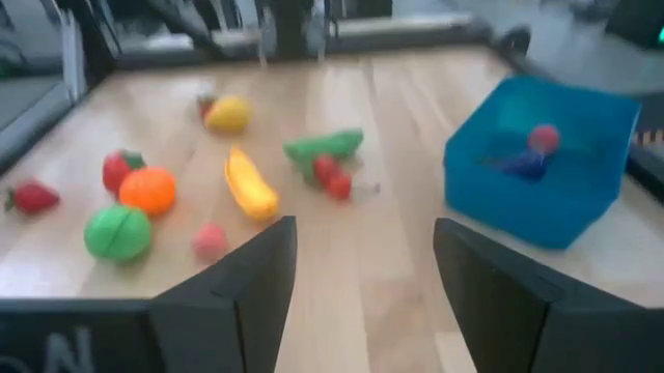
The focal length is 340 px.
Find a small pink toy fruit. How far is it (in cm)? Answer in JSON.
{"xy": [209, 245], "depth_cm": 29.1}
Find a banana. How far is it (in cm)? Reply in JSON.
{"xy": [256, 198], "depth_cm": 31.0}
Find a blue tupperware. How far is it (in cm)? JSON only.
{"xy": [545, 210], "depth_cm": 26.0}
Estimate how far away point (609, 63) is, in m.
2.47
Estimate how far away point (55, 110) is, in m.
0.54
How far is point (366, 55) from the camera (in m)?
0.64
